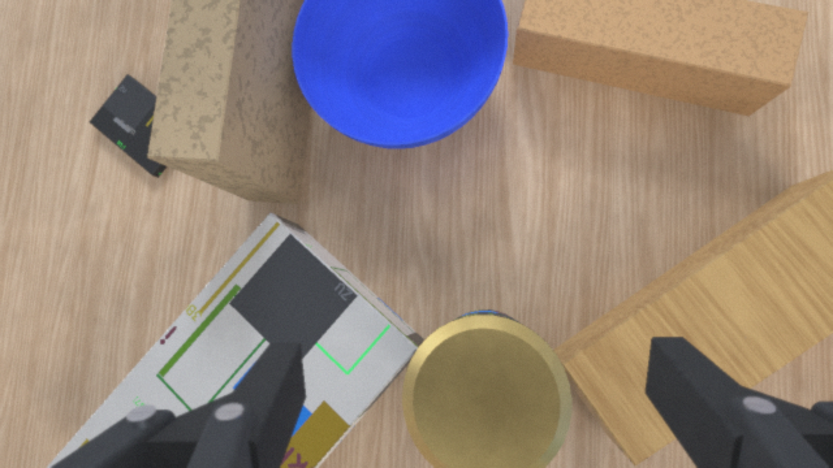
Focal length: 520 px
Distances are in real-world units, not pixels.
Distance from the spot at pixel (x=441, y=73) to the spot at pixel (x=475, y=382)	21.0 centimeters
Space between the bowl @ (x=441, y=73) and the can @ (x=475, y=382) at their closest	8.8 centimeters
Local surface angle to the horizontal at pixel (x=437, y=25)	41°
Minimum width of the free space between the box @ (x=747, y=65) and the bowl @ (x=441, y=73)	0.5 centimeters
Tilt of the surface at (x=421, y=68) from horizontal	0°
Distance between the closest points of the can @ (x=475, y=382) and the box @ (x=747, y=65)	14.3 centimeters
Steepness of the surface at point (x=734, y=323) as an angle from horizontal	0°
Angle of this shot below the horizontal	79°
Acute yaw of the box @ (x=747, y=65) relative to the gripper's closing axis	18°
